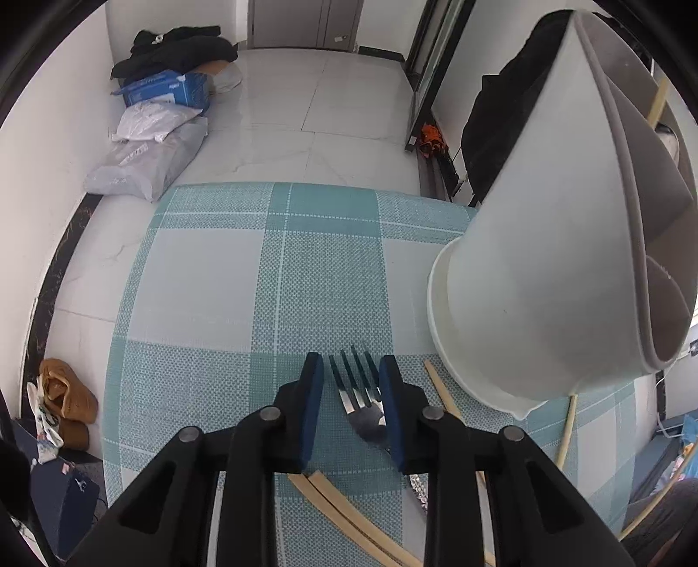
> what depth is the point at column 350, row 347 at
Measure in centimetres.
Roughly 13.1 centimeters.
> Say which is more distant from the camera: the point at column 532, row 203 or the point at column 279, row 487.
The point at column 279, row 487.
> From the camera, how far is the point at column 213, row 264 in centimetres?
Roughly 13.5 centimeters.
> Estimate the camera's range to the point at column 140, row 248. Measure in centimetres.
Roughly 12.9 centimeters.
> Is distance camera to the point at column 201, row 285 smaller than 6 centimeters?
No.
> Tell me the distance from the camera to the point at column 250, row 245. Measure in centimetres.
Roughly 14.4 centimeters.
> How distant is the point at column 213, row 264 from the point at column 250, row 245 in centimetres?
Roughly 2.4 centimeters.
